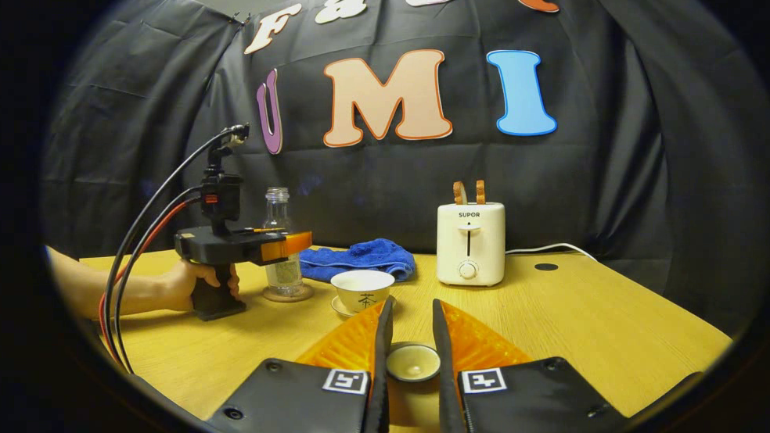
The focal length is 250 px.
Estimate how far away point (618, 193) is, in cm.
52.2
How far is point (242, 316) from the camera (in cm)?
26.0
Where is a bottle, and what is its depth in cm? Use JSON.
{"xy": [284, 276], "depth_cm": 34.9}
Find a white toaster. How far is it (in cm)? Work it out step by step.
Location: (468, 223)
Edges: (437, 244), (504, 244)
Apparent size = 504 - 437 = 67 px
Real size ≈ 12.3 cm
Distance from the camera = focal length * real size / apparent size = 250 * 12.3 / 67 = 45.9 cm
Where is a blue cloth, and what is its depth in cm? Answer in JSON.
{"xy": [378, 254], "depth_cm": 52.9}
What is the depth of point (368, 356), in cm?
8.0
